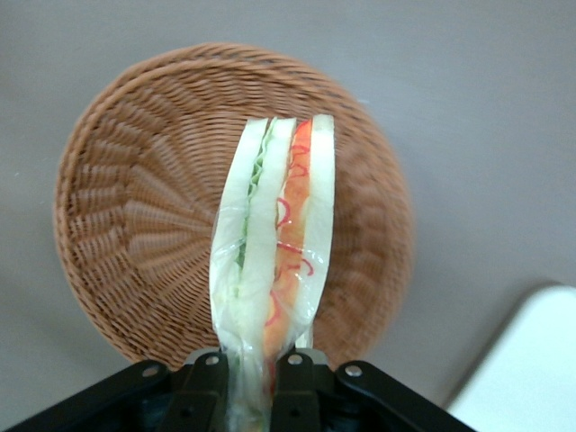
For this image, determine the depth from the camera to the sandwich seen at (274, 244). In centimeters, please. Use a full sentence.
Measured from the camera, the sandwich seen at (274, 244) is 14.2 centimeters away.
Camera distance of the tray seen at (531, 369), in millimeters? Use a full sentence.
From the lens, the tray seen at (531, 369) is about 324 millimeters away.
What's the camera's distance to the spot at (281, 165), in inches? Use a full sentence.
The distance between the lens and the spot at (281, 165) is 6.3 inches.
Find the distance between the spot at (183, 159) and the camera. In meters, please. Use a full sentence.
From where the picture was taken, the spot at (183, 159) is about 0.312 meters away.
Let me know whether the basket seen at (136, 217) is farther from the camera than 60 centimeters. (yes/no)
no
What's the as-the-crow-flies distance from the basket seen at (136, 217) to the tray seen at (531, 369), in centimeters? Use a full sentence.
distance from the basket seen at (136, 217) to the tray seen at (531, 369) is roughly 39.7 centimeters
